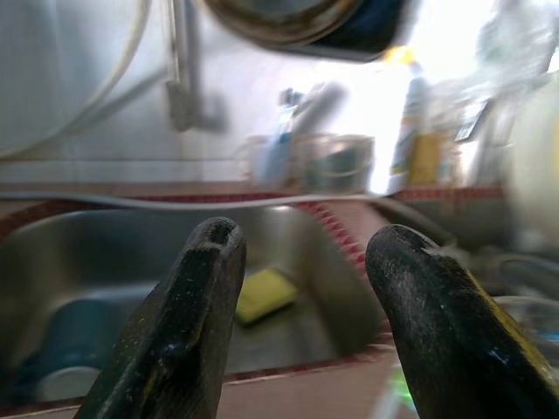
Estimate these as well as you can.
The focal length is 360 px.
Q: Is the spot at pixel column 107, row 154 or is the spot at pixel column 9, row 235 the farther one from the camera?
A: The spot at pixel column 107, row 154
Q: What's the distance to the spot at pixel column 289, row 340 from the camera position? Roughly is fine.
A: Approximately 49 cm
Q: Tell me how much more distant the spot at pixel column 420, row 188 is than the spot at pixel column 187, row 205. Roughly is fine.
A: Approximately 13 cm
Q: Estimate the distance between the camera and the spot at pixel column 20, row 195. Roughly is fine.
A: Approximately 48 cm
Q: Find the depth of the spot at pixel column 219, row 233. Roughly is fine.
A: Approximately 9 cm
